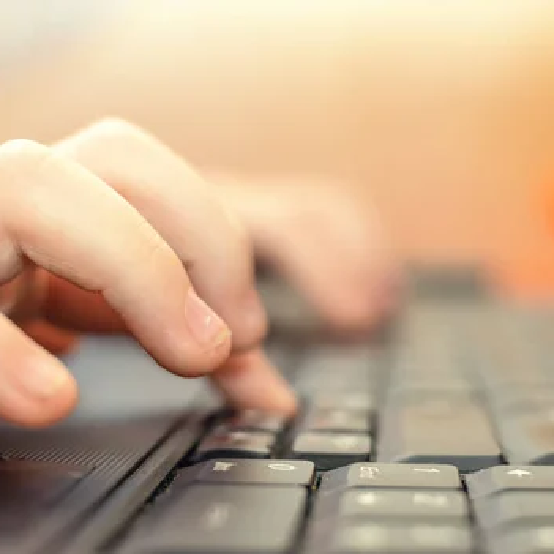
<question>For this image, determine the depth of the key cap at (226, 524).</question>
<answer>15 cm</answer>
